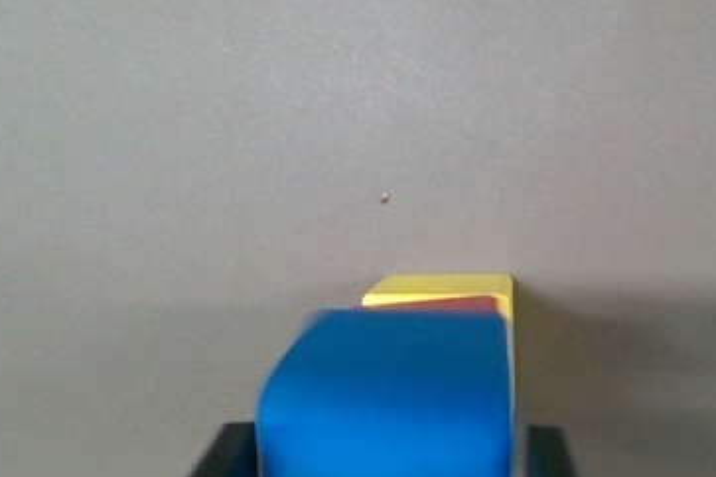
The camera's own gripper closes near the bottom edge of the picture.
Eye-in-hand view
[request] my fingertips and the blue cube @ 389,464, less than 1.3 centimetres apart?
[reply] No
